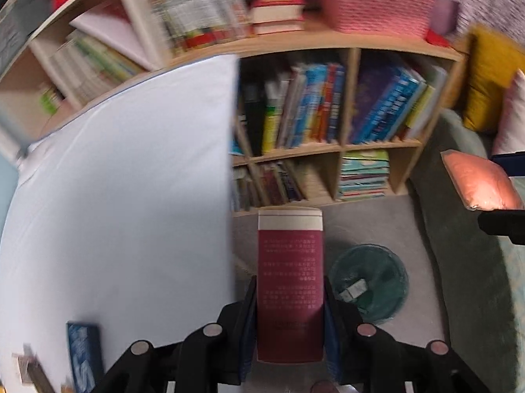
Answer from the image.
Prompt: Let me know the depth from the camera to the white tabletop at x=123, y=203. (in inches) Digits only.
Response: 9.4

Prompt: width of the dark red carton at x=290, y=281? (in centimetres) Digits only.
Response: 2.7

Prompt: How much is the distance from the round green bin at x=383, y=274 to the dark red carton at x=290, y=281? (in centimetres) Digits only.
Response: 75.5

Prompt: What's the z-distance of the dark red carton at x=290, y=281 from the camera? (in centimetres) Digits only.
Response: 9.5

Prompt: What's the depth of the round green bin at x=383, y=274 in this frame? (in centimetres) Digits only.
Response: 76.9

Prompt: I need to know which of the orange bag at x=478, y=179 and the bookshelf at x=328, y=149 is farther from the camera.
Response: bookshelf

